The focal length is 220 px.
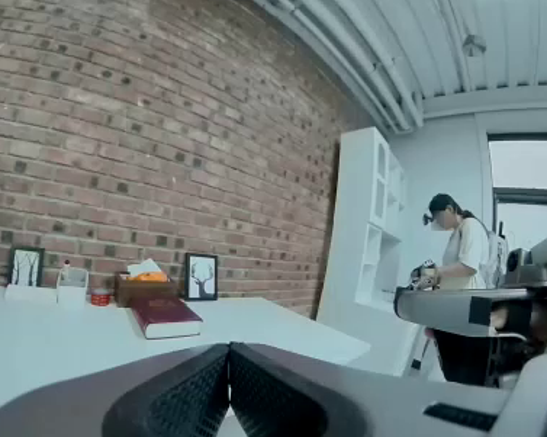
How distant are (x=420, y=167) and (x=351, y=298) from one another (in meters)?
1.718

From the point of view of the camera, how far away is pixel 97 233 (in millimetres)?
607

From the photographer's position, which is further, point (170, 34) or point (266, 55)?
point (266, 55)

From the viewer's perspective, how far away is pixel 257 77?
111.7 cm

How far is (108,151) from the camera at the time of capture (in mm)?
625

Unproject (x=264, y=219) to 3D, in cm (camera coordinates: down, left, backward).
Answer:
(0.7, 4.5, -116.5)

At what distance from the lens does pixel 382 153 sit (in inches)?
63.28

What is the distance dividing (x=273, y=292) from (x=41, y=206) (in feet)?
3.825

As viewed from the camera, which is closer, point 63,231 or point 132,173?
point 63,231

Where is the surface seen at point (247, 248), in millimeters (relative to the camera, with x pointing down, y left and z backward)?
(153, 129, -1089)

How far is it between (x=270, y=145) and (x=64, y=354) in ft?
3.949

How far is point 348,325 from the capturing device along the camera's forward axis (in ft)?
4.302

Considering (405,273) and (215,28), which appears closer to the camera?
(215,28)

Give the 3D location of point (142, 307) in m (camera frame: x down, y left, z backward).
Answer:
(0.253, 0.363, -0.521)

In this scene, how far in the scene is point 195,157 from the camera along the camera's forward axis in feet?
2.868

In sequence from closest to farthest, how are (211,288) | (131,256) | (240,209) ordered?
(131,256), (211,288), (240,209)

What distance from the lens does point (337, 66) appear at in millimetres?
1681

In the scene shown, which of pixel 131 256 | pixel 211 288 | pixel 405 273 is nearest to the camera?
pixel 131 256

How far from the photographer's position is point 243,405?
0.085 metres

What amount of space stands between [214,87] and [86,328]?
1.066m

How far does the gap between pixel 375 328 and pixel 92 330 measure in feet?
4.549

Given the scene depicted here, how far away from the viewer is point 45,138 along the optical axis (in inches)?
18.37

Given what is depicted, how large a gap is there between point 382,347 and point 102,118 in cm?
176.1
